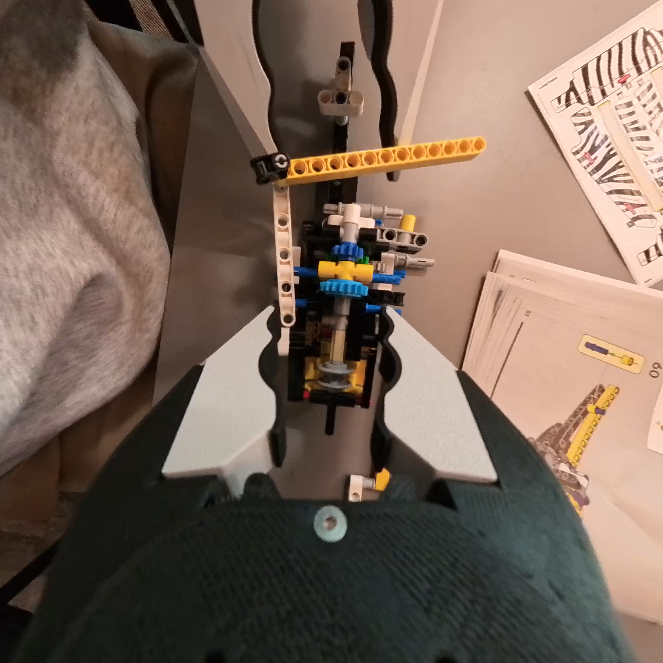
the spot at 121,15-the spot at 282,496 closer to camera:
the spot at 282,496
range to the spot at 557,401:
7 inches
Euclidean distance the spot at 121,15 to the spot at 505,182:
16 inches
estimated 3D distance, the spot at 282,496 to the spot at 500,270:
8 inches
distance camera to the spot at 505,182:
7 inches
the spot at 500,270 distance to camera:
7 inches
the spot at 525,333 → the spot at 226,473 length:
7 inches
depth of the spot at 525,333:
7 inches
